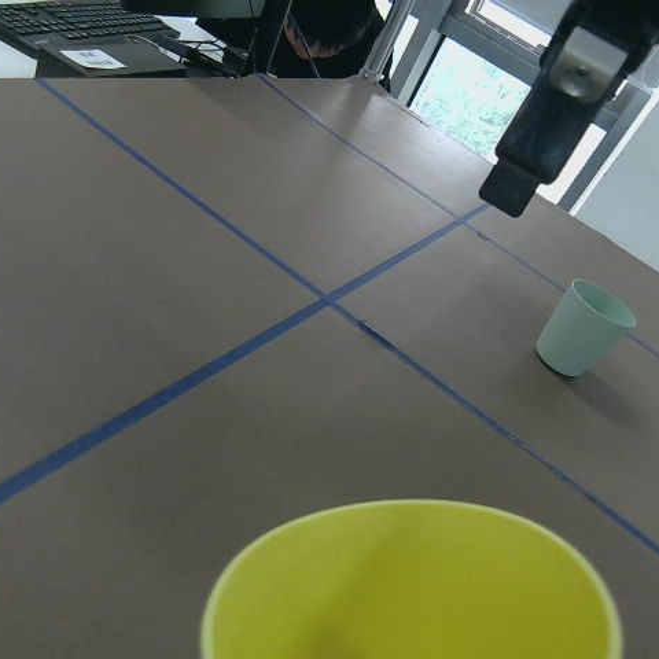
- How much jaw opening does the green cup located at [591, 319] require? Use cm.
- 6.7 cm
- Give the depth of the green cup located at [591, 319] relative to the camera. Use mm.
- 635 mm
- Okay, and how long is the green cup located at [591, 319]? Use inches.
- 4.1 in
